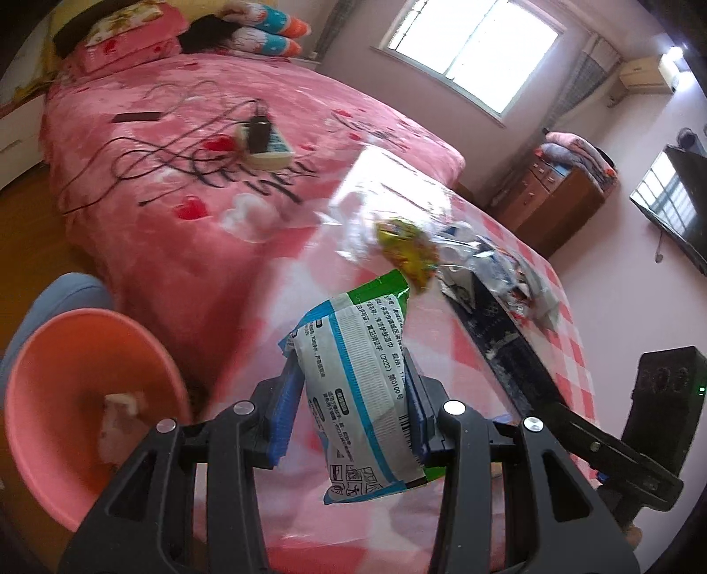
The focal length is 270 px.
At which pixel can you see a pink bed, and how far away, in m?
(199,186), 0.355 m

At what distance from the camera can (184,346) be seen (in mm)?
269

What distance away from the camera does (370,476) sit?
0.084 m

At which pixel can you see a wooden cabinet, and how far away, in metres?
(556, 203), 1.198 metres

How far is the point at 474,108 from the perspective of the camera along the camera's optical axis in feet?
6.336

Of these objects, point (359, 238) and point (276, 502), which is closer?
point (276, 502)

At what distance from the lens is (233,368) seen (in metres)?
0.136

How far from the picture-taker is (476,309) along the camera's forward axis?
128mm

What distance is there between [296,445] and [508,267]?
31.0cm

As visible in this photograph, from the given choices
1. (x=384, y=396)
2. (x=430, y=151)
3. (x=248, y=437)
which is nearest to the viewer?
(x=248, y=437)

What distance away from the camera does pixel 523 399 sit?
0.111 m

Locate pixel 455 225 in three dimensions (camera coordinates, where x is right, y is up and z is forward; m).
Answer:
(0.148, 0.088, 0.352)

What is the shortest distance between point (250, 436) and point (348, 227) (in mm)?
238

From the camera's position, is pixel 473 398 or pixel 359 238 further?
pixel 359 238

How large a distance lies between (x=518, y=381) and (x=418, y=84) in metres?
2.822

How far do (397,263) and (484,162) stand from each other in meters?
2.580

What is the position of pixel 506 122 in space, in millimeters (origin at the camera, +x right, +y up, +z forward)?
(1460, 1541, 1862)

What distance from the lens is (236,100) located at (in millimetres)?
661

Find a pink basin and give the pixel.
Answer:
(66, 389)

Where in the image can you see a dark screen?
[671, 198]

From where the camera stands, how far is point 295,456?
0.130 metres
